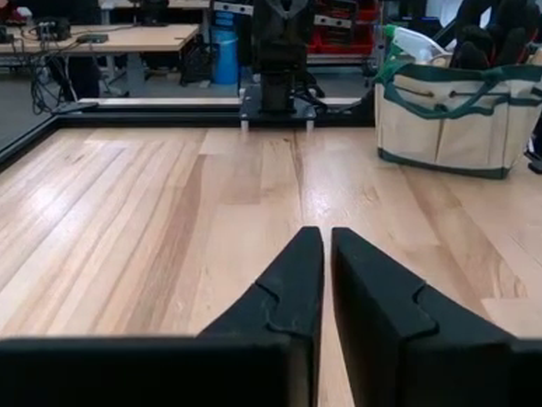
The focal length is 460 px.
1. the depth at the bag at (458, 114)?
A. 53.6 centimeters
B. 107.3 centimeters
A
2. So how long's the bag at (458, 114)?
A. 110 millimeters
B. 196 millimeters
B
